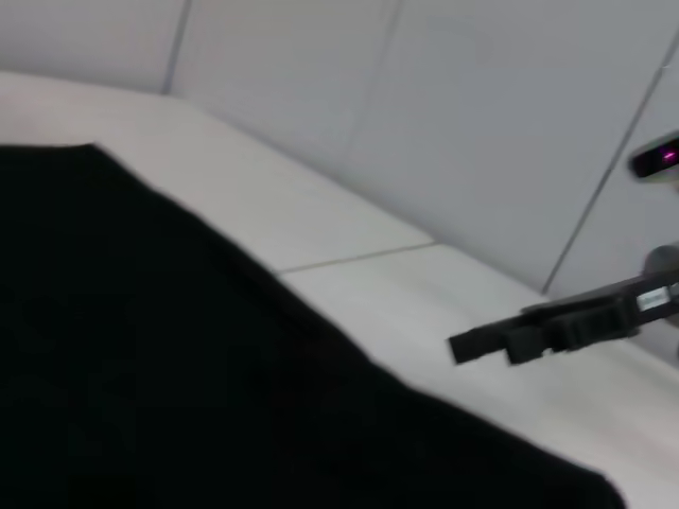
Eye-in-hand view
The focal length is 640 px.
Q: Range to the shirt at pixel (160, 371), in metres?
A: The camera is 0.411 m from the shirt at pixel (160, 371).
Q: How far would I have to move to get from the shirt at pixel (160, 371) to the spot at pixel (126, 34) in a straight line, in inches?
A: Looks like 32.7 in.
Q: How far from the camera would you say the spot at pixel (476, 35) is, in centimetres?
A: It's roughly 91.2 cm from the lens.
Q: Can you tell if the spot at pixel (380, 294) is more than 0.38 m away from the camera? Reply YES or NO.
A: YES
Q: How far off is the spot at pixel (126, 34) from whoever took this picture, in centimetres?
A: The spot at pixel (126, 34) sits about 107.5 cm away.
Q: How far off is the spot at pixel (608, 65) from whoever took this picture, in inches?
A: Depth: 32.8 in.
